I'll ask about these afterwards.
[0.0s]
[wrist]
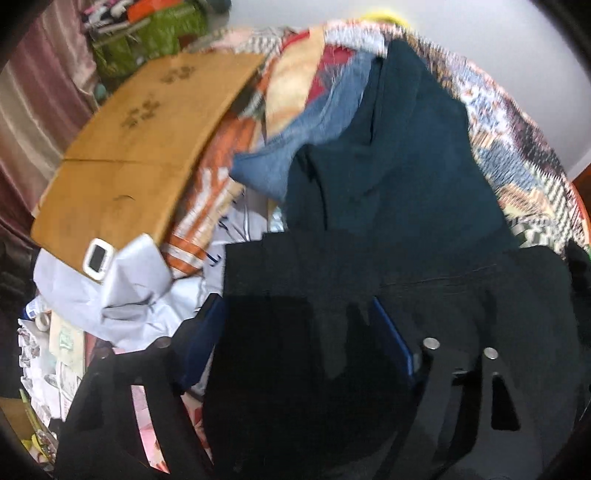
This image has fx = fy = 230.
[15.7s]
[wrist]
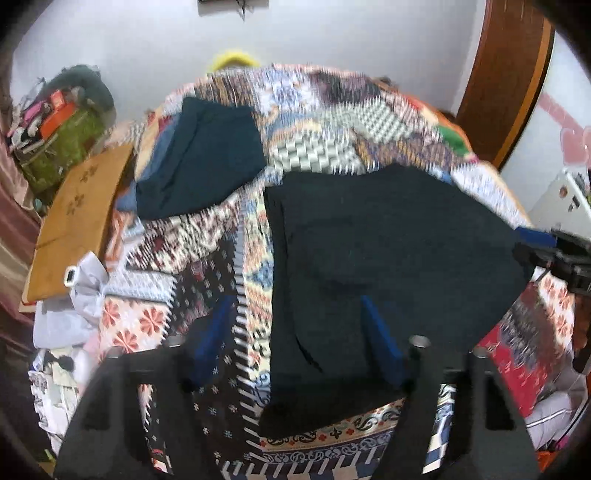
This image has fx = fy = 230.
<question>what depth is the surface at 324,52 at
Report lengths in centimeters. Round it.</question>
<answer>115</answer>
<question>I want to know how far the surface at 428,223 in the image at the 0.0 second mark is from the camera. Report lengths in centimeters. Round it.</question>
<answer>18</answer>
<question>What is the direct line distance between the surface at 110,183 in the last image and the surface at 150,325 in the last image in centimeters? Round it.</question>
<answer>44</answer>
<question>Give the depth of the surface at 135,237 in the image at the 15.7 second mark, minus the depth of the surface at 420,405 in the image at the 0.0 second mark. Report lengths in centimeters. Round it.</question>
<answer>27</answer>
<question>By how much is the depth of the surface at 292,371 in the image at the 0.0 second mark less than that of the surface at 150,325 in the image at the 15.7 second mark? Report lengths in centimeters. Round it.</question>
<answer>13</answer>
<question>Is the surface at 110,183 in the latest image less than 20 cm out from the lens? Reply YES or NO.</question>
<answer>NO</answer>
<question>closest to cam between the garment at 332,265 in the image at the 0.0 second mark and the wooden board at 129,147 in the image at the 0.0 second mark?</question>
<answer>garment</answer>
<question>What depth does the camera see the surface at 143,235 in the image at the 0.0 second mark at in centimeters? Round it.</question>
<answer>19</answer>
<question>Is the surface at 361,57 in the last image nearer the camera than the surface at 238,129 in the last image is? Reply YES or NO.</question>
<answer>NO</answer>
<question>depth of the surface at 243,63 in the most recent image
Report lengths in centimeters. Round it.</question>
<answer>109</answer>
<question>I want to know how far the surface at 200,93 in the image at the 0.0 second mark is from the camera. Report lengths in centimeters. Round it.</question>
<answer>30</answer>
